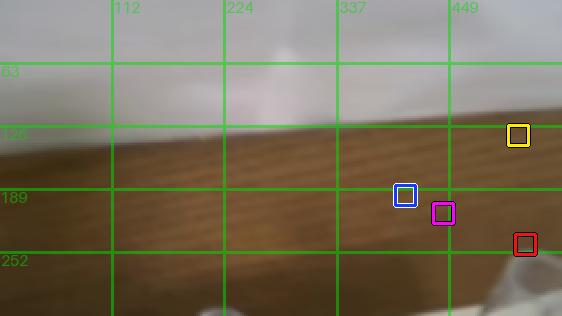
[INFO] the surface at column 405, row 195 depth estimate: 30.6 cm
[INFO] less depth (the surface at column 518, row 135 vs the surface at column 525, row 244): the surface at column 525, row 244
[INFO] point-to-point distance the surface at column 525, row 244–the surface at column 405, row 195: 6.9 cm
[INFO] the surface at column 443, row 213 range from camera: 30.3 cm
